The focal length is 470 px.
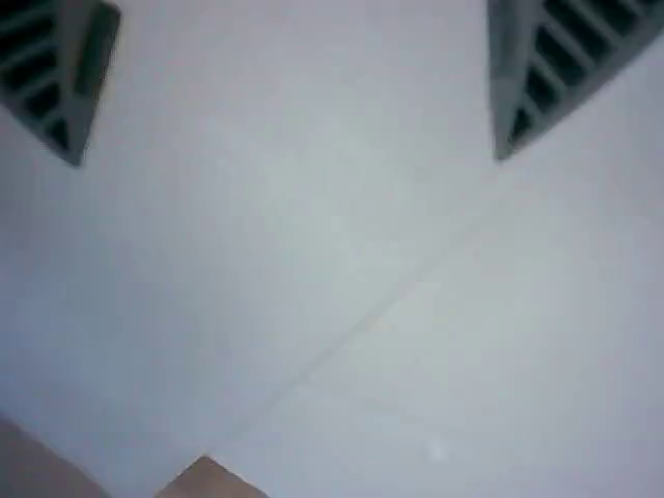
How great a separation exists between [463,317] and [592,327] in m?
0.071

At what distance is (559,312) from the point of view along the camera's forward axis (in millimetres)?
231

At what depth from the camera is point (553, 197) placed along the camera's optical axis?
22.5cm

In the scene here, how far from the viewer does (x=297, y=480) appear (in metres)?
0.173

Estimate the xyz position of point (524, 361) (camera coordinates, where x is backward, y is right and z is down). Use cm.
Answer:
(-22.2, 9.5, 5.6)

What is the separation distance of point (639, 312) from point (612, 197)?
0.060 metres

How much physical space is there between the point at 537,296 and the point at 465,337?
0.147ft

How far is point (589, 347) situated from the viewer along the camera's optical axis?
233mm

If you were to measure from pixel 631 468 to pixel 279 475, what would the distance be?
0.557 ft

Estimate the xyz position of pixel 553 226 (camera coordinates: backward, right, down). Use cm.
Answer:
(-22.8, 11.2, -0.8)

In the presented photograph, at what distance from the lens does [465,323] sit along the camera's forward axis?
218 mm

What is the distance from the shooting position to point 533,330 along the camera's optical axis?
0.744 ft

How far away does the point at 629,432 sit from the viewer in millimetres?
227

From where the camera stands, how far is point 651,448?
228mm

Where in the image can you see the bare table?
(209, 480)
